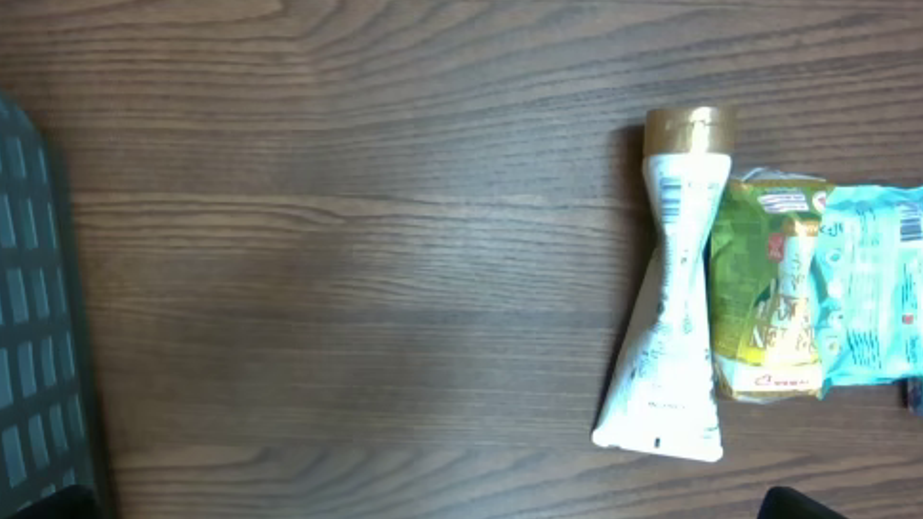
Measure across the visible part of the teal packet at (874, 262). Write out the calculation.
Actual span ≈ 12.1 cm
Opposite edges: (871, 185), (880, 381)
Span in pixels = √((880 − 871)² + (381 − 185)²) = 196 px
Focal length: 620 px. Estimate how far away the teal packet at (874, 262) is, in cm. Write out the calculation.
Distance from the camera = focal length × actual span / span in pixels = 620 × 12.1 / 196 = 38.3 cm
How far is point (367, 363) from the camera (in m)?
0.403
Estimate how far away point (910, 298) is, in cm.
37.0
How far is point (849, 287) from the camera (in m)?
0.375
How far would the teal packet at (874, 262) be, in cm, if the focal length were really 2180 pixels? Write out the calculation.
Distance from the camera = focal length × actual span / span in pixels = 2180 × 12.1 / 196 = 134.6 cm
